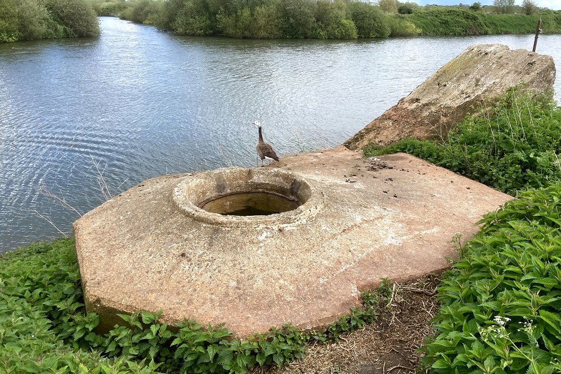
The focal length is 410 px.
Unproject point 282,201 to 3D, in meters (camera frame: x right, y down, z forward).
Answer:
(0.03, 0.20, 5.64)

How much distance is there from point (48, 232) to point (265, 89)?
10.3 meters

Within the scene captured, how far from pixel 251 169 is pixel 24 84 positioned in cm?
1287

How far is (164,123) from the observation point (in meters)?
12.1

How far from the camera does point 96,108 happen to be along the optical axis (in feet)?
42.6

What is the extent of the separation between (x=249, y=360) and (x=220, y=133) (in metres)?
9.21

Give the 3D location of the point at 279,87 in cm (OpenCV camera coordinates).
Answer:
(-5, -391, 1599)

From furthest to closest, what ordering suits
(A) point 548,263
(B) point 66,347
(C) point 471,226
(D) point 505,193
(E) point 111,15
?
(E) point 111,15
(D) point 505,193
(C) point 471,226
(B) point 66,347
(A) point 548,263

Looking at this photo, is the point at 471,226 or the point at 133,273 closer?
the point at 133,273

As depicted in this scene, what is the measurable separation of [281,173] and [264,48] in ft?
75.0

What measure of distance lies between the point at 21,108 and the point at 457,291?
1365cm

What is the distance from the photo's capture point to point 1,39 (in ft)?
81.2

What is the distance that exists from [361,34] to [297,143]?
2906 centimetres

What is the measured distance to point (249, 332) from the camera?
3086mm

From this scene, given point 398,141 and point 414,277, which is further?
point 398,141

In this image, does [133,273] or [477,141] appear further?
[477,141]

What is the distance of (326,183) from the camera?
214 inches

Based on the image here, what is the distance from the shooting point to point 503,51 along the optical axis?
8633 millimetres

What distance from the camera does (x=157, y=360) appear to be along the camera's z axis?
122 inches

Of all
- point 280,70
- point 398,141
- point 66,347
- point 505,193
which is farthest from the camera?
point 280,70

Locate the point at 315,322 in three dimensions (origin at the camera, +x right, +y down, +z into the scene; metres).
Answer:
(0.28, 1.07, 3.22)

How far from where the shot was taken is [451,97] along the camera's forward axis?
8383 millimetres

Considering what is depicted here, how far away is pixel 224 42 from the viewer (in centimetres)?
2977
